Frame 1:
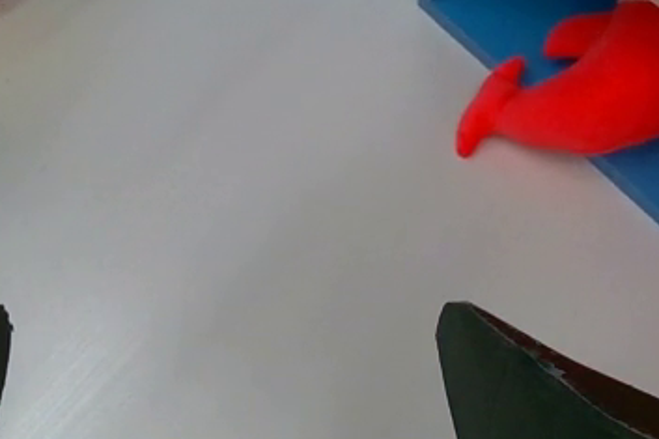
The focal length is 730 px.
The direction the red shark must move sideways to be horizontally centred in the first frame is left.
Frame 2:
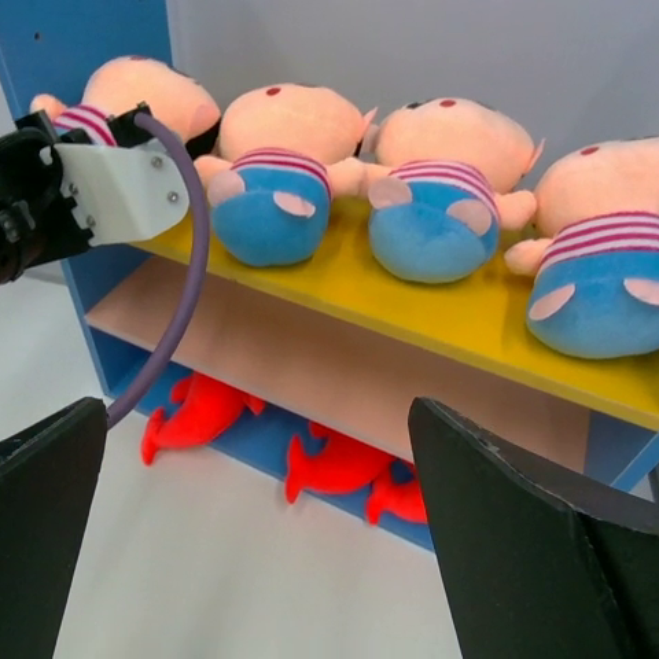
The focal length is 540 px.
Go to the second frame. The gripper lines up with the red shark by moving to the left.
